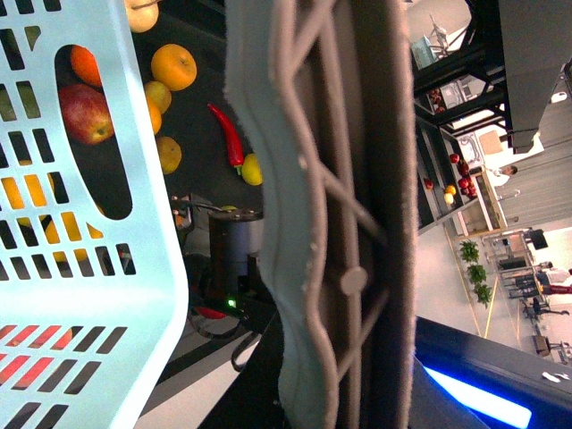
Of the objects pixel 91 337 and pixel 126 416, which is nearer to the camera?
pixel 126 416

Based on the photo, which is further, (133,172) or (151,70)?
(151,70)

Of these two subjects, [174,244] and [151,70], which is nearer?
[174,244]

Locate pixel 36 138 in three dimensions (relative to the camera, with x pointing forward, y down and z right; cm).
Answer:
(24.8, -5.6, -17.5)

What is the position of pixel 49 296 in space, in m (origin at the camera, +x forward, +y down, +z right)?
(0.260, 0.058, -0.174)

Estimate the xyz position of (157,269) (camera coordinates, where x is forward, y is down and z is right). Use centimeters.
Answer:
(24.1, 3.5, -8.6)

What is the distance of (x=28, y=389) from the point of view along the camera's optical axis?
0.206 metres

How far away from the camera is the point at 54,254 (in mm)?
262

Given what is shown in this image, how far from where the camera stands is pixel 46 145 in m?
0.250

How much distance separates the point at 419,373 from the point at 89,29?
231 millimetres

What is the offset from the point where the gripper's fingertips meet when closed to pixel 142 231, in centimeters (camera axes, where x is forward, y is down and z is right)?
(13.0, -1.2, -10.2)

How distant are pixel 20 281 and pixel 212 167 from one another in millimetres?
477

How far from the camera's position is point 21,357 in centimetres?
23.1

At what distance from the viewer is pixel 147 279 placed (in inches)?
9.65

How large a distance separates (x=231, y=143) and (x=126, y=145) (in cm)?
55.6

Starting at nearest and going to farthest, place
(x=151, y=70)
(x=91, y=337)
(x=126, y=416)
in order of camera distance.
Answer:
(x=126, y=416), (x=91, y=337), (x=151, y=70)

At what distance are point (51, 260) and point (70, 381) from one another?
0.089 metres

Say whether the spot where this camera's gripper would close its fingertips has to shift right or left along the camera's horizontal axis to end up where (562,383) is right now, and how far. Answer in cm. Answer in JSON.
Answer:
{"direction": "right", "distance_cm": 16.0}

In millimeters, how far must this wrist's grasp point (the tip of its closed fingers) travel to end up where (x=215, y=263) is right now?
260

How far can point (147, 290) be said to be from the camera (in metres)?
0.247

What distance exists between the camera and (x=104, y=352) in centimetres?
22.4

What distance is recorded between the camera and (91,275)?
26.3 centimetres

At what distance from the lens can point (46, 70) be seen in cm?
20.9

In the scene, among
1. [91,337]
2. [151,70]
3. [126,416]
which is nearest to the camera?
[126,416]

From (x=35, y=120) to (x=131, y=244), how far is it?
0.098 meters

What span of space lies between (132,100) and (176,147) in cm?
41.0

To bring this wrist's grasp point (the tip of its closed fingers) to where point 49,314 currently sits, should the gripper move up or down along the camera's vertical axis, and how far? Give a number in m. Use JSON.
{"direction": "down", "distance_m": 0.048}
